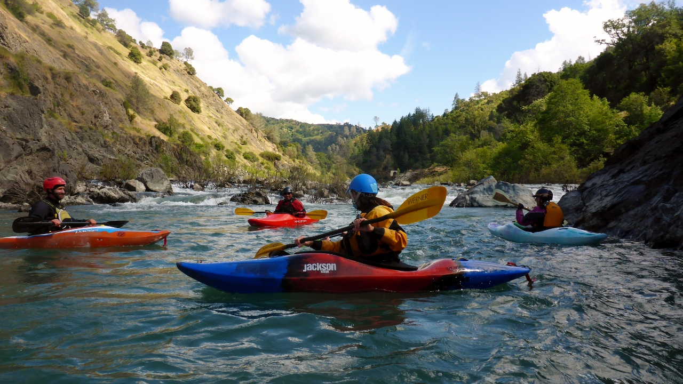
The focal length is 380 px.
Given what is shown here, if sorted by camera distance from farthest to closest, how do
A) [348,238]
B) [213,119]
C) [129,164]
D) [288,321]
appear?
1. [213,119]
2. [129,164]
3. [348,238]
4. [288,321]

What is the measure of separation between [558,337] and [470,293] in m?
1.24

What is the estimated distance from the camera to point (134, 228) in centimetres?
934

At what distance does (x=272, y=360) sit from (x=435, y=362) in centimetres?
106

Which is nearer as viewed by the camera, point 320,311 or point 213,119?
point 320,311

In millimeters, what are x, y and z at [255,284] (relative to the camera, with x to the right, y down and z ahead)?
(-883, 943, 3867)

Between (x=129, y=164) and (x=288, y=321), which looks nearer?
(x=288, y=321)

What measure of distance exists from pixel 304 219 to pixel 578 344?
26.4 feet

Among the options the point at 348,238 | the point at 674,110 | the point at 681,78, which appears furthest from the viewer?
the point at 681,78

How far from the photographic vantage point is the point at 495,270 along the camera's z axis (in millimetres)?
4164

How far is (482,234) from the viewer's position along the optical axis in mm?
8758

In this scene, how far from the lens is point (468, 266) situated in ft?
13.8

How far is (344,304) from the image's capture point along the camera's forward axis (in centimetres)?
360

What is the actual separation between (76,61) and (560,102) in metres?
39.3

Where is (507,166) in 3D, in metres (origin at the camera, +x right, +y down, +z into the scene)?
(12.25, -1.87, 27.80)

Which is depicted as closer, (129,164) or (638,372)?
(638,372)

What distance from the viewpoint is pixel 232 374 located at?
2.26 m

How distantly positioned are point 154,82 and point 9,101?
2924cm

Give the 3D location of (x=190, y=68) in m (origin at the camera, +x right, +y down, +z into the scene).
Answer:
(-25.16, -20.71, 62.97)

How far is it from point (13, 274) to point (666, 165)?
10688 millimetres

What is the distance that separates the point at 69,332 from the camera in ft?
9.41

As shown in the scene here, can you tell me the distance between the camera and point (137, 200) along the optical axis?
635 inches

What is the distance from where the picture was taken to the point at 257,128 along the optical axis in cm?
6512
